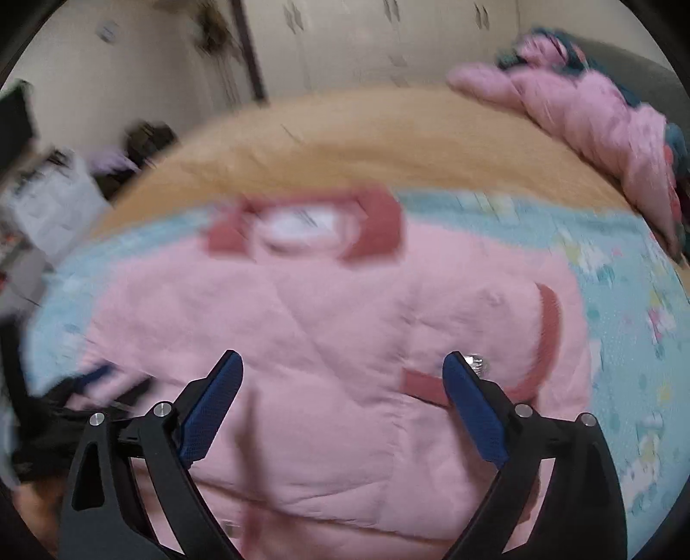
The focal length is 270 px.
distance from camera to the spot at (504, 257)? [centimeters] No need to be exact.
22 centimeters
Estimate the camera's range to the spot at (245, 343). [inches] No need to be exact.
6 inches
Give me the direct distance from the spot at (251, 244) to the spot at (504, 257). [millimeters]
266 millimeters
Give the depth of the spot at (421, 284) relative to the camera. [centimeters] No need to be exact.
17 centimeters
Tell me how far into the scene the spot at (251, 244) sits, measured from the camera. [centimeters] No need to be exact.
28 centimeters
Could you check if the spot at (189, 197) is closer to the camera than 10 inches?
no
